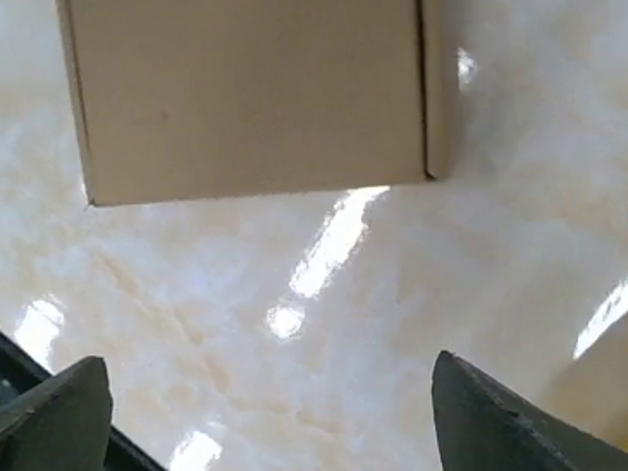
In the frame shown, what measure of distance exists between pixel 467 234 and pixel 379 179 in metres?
0.043

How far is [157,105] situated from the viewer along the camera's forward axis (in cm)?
23.7

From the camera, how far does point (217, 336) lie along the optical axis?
27.8cm

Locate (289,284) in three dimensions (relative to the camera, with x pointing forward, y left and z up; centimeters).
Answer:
(26.4, 1.0, -1.9)

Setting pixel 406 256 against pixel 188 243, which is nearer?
pixel 406 256

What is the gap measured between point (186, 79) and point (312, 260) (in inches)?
3.17

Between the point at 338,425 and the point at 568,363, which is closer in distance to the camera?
the point at 568,363

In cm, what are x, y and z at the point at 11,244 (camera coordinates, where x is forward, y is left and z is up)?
(30.3, 13.8, -0.4)

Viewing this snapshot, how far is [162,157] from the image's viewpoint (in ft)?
0.787

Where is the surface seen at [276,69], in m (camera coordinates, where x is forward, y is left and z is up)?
(0.223, 0.012, 0.054)

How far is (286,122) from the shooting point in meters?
0.225

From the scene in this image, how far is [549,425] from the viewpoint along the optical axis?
103 millimetres

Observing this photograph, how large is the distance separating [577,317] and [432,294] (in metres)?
0.050

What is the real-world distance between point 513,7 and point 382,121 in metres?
0.057

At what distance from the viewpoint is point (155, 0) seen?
231 millimetres

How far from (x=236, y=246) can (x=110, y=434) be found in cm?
11.6

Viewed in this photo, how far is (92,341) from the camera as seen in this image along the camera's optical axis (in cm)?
29.9

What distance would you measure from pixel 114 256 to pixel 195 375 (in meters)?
0.062

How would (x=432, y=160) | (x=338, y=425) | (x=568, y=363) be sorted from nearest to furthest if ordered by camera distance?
(x=432, y=160) → (x=568, y=363) → (x=338, y=425)

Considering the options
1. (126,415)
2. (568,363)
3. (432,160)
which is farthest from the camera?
(126,415)

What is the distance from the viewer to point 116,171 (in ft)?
0.807

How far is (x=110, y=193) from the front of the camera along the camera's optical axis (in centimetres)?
24.8

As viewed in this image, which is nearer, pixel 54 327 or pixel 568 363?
pixel 568 363
